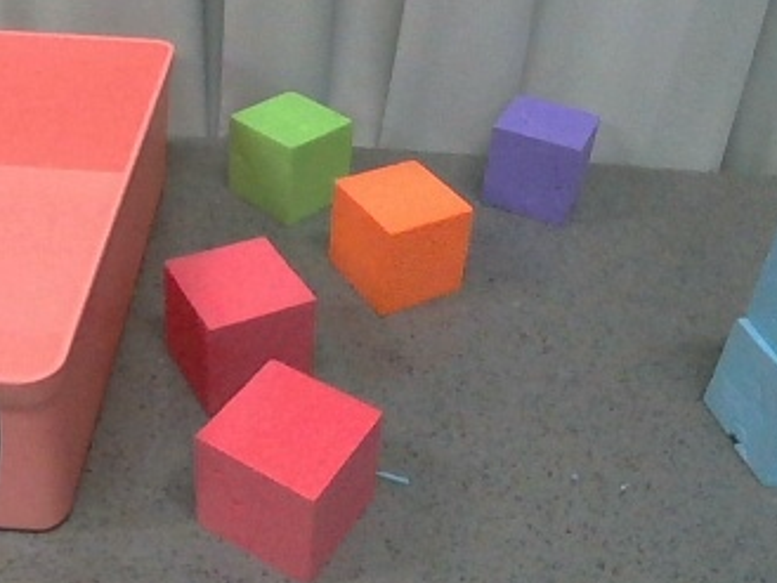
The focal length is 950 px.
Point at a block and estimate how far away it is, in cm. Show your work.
Location: (286, 459)
Endpoints: (240, 545), (329, 387)
Size in the image = sqrt((329 - 240)^2 + (545 - 387)^2) = 181 px
Physical size ≈ 7.9 cm
Depth = focal length * physical size / size in the image = 950 * 7.9 / 181 = 41.5 cm
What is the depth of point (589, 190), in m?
0.70
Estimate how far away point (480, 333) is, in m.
0.55
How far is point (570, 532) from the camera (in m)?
0.44
